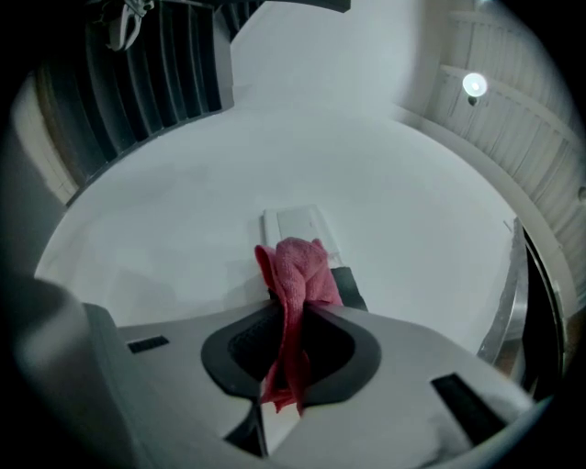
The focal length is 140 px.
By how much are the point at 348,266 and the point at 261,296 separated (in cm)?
9.5

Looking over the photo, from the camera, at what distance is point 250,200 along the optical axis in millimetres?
202

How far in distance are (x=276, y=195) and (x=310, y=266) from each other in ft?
0.466

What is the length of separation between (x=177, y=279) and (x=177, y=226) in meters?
0.087

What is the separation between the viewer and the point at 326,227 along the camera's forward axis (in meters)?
0.166

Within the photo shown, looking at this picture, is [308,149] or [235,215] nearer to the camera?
[235,215]

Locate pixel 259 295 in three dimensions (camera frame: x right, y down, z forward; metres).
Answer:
(-0.032, 0.058, 0.125)

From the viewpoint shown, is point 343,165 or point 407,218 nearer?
point 407,218

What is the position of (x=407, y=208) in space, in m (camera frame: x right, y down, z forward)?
(0.208, -0.045, 0.205)

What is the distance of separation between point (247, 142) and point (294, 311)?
461 millimetres

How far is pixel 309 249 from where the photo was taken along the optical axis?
0.360 ft

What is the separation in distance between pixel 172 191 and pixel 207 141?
33.0 centimetres

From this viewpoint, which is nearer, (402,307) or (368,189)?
(402,307)

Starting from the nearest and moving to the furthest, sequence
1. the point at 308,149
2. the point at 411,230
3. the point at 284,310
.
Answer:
the point at 284,310 → the point at 411,230 → the point at 308,149

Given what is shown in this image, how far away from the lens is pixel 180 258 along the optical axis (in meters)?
0.141

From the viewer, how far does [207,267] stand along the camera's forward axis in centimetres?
13.7

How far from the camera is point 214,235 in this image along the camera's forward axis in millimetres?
162

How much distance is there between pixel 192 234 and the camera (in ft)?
0.531

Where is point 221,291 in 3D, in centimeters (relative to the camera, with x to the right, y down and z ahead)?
(-7.1, 5.7, 12.4)

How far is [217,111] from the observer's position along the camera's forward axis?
980 mm

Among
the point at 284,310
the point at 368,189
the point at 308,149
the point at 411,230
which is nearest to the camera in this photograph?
the point at 284,310

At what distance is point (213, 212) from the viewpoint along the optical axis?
18.6 cm

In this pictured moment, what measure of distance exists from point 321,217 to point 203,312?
171 millimetres
